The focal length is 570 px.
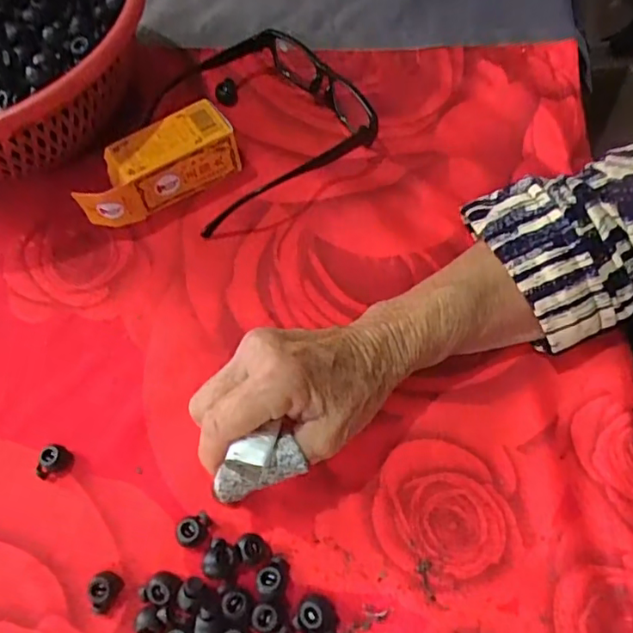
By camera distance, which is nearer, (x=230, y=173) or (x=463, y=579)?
(x=463, y=579)

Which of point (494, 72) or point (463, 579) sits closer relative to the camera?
point (463, 579)

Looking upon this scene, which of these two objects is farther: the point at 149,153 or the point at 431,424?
the point at 149,153

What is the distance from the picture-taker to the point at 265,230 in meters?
0.395

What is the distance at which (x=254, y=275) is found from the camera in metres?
0.376

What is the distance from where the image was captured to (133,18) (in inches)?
15.31

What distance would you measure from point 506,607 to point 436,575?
3.4 centimetres

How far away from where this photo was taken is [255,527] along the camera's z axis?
0.305m

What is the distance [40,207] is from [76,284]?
7.7 cm

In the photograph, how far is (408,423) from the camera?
1.063 feet

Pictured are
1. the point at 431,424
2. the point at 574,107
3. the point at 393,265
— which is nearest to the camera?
the point at 431,424

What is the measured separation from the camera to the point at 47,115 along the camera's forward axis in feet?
1.168

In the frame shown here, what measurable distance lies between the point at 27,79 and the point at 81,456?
22.4 centimetres

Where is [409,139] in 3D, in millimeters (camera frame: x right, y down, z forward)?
(68, -130, 421)

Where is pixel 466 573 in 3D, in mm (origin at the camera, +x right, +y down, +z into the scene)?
(74, 127, 285)

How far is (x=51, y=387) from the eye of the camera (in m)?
0.350

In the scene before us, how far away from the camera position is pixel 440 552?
0.292 m

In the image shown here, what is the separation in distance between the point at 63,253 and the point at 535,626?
361 millimetres

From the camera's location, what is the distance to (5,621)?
0.294 metres

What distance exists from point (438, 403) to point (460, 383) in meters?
0.020

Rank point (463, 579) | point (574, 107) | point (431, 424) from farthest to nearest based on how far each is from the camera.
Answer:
point (574, 107) > point (431, 424) > point (463, 579)

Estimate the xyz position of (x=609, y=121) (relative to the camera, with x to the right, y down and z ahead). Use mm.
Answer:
(412, -274, 807)

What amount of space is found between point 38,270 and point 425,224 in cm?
26.4
